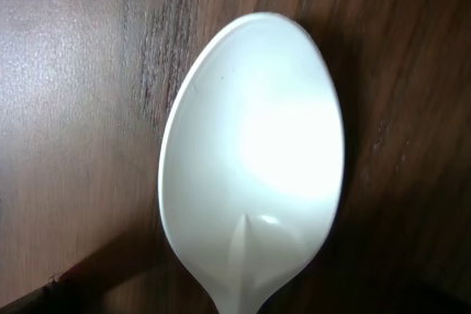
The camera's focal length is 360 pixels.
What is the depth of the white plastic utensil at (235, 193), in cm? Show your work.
Real size ≈ 4.0 cm
Edges: (158, 193), (339, 193)
Size in the image = 339 - 158 = 181 px
Distance from the camera = focal length × real size / size in the image = 360 × 4.0 / 181 = 8.0 cm
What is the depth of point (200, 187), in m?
0.079
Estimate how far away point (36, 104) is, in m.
0.078
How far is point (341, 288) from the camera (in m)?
0.094
